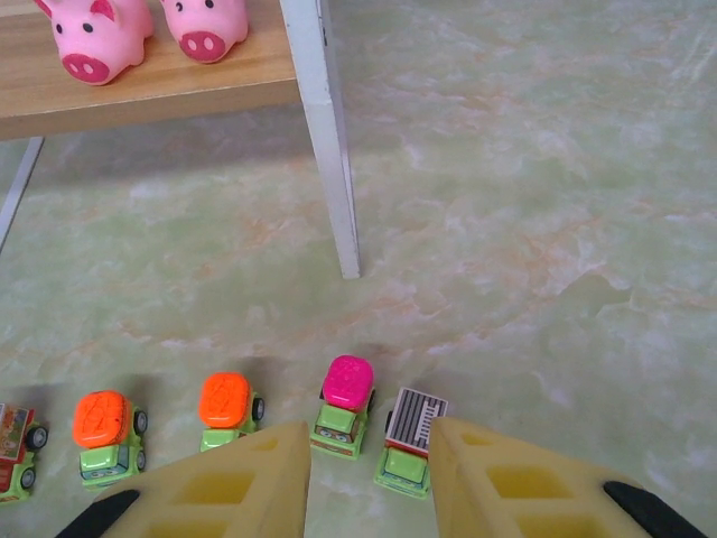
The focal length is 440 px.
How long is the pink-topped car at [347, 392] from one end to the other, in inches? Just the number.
2.2

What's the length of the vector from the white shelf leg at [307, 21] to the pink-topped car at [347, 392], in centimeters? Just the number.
17.5

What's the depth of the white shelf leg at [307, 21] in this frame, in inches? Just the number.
5.8

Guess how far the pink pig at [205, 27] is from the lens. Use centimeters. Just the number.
16.6

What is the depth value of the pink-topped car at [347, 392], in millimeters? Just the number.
235

